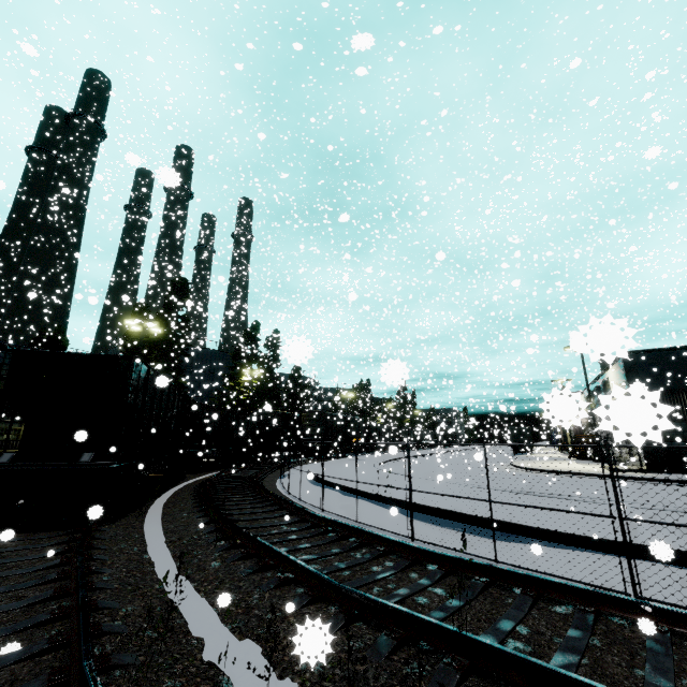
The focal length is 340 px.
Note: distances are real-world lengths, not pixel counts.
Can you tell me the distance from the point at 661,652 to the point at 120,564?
7.56m

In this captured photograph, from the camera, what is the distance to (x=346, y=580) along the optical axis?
5.29 meters

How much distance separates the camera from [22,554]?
6.40 metres

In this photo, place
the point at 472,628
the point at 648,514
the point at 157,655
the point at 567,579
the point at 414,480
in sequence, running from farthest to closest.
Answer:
the point at 414,480, the point at 648,514, the point at 567,579, the point at 472,628, the point at 157,655

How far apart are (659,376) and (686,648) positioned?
85.1 ft

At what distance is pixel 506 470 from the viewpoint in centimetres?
2664

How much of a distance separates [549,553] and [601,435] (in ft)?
120

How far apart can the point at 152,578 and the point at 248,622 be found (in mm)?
2396

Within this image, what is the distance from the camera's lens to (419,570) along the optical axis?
18.5 ft

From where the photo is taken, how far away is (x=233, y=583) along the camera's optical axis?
205 inches

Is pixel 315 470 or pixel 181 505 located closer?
pixel 181 505

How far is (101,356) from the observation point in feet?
31.7

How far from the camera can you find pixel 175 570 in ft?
19.5

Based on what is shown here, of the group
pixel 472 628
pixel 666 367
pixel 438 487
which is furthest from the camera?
pixel 666 367

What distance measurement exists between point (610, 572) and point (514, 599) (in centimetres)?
264

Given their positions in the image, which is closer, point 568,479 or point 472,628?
point 472,628

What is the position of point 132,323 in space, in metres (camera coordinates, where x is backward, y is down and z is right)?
(-23.55, -1.36, -14.46)

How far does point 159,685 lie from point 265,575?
8.19 feet

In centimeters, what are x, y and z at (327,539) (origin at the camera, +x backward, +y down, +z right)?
(-722, 412, -33)

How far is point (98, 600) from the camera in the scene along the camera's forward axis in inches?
173

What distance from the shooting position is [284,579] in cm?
504

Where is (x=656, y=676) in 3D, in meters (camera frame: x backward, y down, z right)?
(-3.08, 2.99, 2.81)
